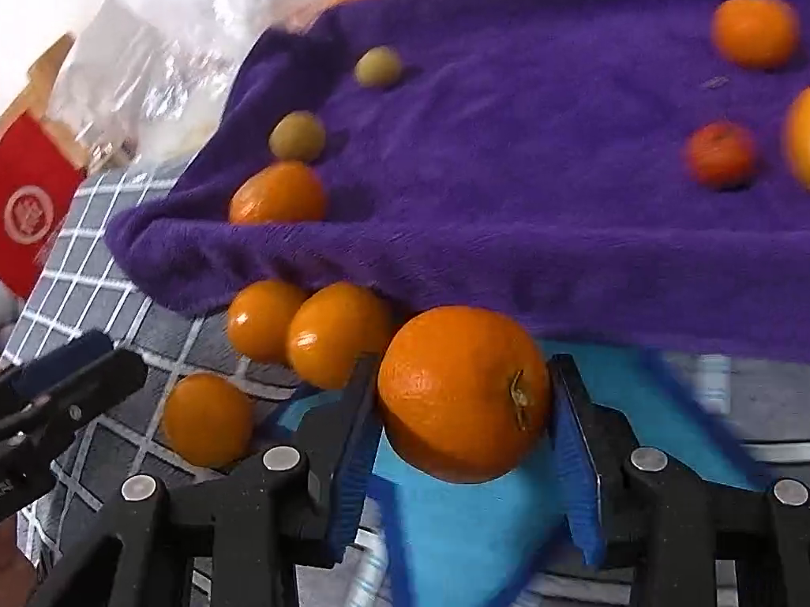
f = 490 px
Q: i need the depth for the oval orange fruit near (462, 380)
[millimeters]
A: Roughly 93 millimeters
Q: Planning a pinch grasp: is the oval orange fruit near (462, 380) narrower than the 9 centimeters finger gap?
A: Yep
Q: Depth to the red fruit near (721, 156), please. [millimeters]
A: Roughly 141 millimeters
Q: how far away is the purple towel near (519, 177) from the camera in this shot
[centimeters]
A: Roughly 18.6 centimeters
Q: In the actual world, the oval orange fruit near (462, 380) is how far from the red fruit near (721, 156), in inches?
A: Roughly 4.4 inches
